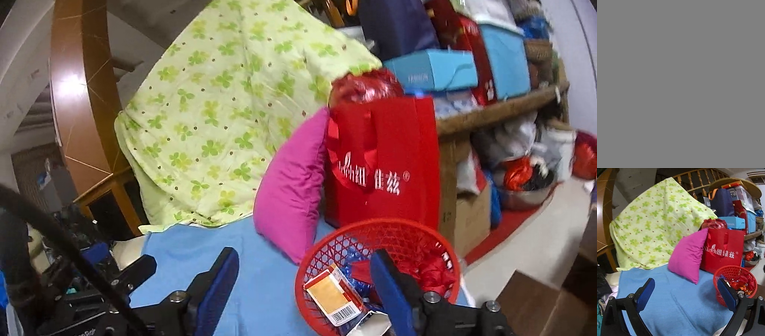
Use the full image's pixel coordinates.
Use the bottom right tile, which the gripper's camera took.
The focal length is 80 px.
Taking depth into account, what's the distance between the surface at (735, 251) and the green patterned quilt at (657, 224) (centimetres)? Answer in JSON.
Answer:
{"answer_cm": 102.9}
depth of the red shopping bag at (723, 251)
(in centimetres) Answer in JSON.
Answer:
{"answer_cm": 44.9}
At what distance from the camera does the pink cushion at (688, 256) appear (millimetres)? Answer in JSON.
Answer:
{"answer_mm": 542}
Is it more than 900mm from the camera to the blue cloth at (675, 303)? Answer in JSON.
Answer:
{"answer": false}
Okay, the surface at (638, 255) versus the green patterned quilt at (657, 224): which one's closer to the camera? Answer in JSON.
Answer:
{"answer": "surface at (638, 255)"}
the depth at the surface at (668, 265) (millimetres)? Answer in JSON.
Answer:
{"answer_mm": 744}
